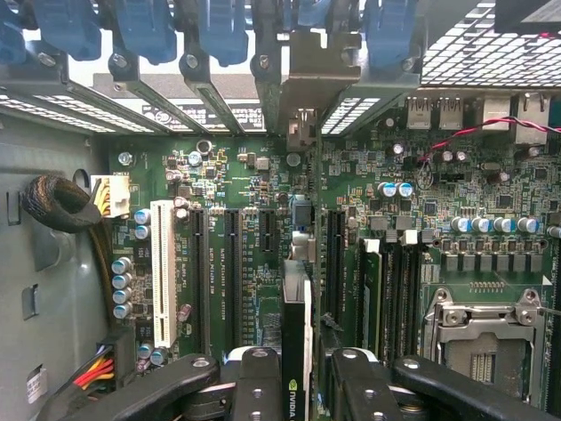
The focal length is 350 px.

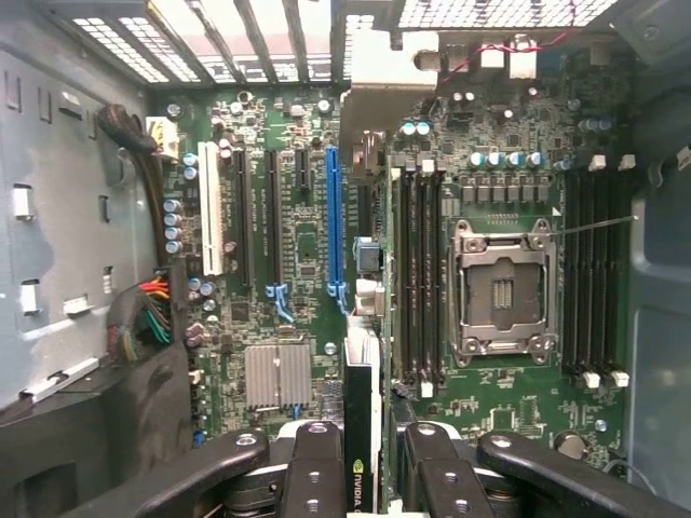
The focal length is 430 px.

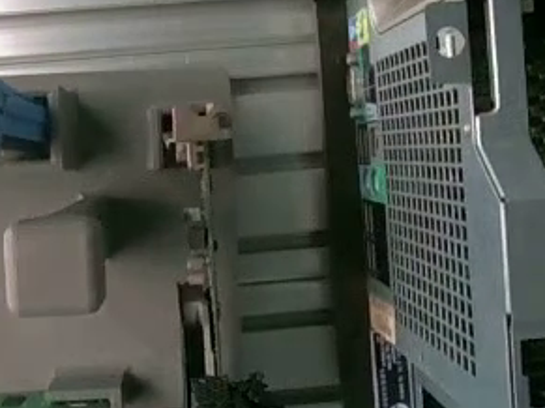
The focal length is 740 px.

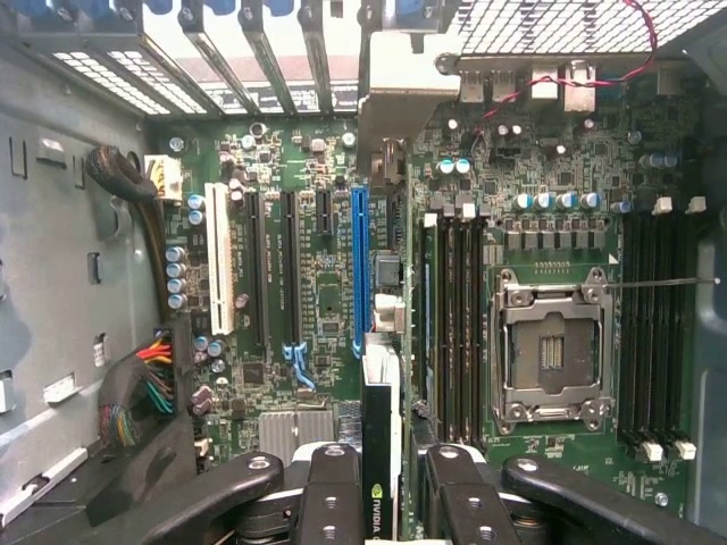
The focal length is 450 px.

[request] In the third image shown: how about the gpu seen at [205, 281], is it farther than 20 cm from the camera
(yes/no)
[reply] Yes
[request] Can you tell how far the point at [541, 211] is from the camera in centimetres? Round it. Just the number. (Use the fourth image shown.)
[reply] 27
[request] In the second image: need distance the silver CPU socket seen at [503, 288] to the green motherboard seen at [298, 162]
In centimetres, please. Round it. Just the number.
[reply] 16
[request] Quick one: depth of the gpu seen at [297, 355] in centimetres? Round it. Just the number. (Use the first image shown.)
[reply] 12
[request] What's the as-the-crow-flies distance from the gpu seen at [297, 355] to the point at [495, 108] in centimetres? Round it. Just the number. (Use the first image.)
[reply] 16
